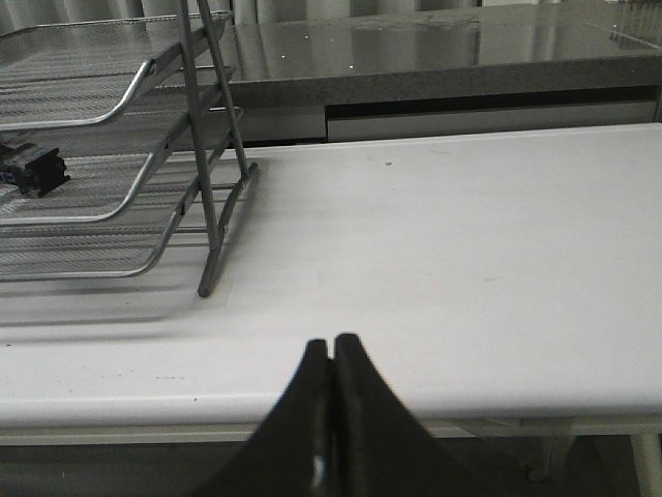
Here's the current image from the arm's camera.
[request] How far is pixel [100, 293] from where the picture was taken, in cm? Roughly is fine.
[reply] 45 centimetres
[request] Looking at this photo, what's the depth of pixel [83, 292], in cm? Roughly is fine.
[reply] 46 centimetres
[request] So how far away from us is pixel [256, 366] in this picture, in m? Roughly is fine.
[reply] 0.36 metres
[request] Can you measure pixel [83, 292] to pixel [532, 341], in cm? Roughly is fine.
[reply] 37 centimetres
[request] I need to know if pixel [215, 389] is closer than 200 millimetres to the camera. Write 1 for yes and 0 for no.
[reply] 0
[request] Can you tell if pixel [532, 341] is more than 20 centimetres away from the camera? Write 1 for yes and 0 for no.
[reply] 1
